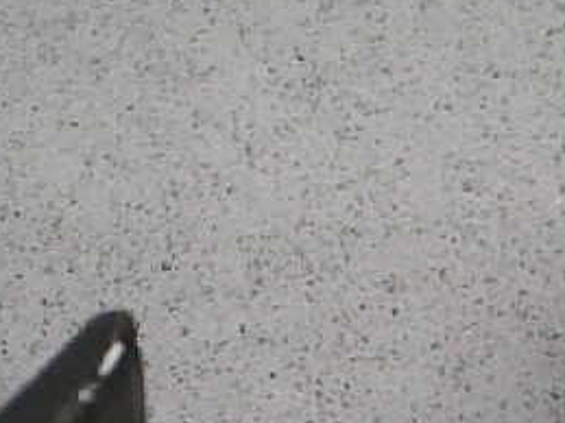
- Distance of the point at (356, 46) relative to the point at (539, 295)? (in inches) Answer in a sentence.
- In the real scene, the point at (539, 295) and the point at (356, 46) are separated by 4.2 in, point to point.
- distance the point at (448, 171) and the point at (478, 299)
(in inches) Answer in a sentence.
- The vector from the point at (448, 171) to the point at (478, 299) has a length of 1.7 in.
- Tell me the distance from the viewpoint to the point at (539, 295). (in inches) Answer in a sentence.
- The estimated depth of the point at (539, 295) from the camera is 12.6 in.
